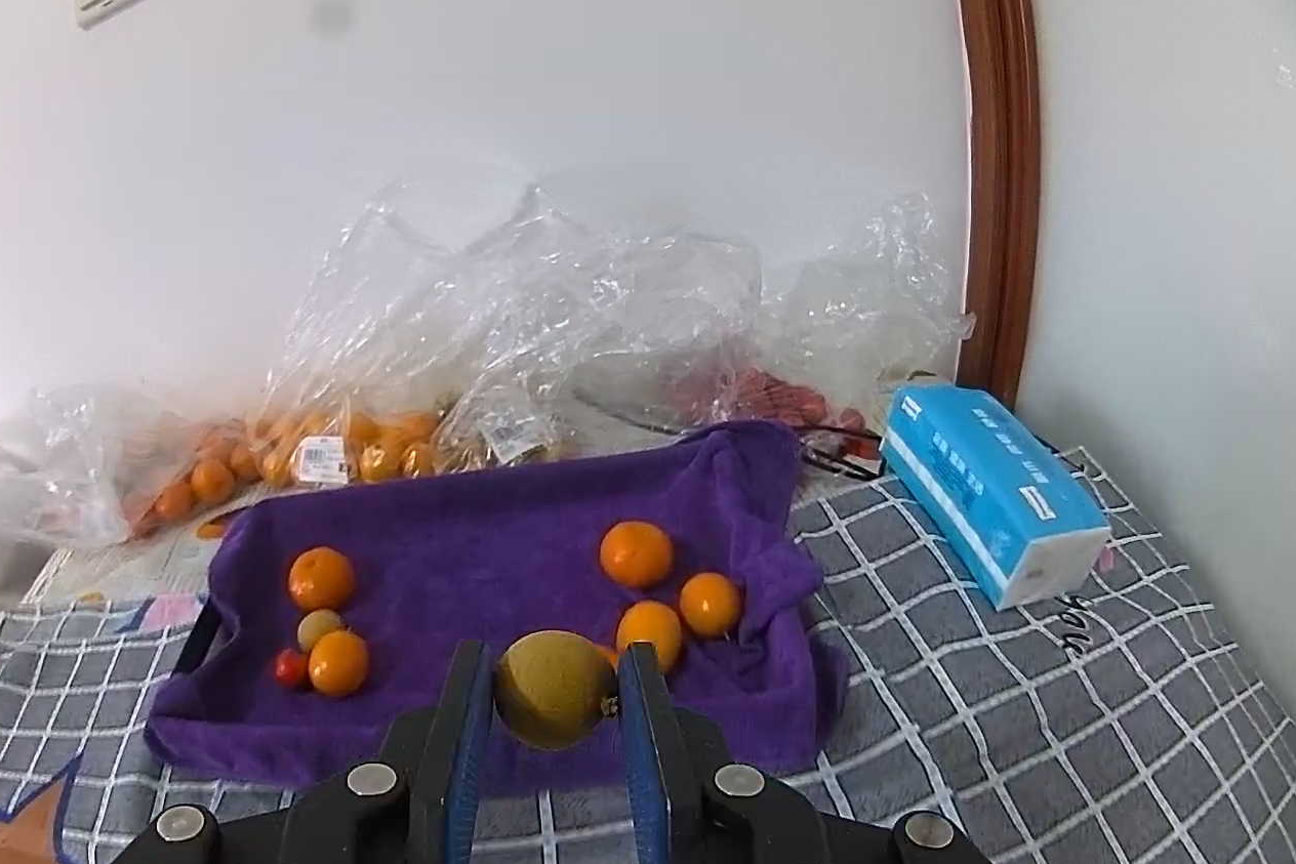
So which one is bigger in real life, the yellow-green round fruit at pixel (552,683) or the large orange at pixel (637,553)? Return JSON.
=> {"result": "large orange"}
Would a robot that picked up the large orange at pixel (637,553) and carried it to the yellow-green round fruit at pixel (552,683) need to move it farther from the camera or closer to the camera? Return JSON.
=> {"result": "closer"}
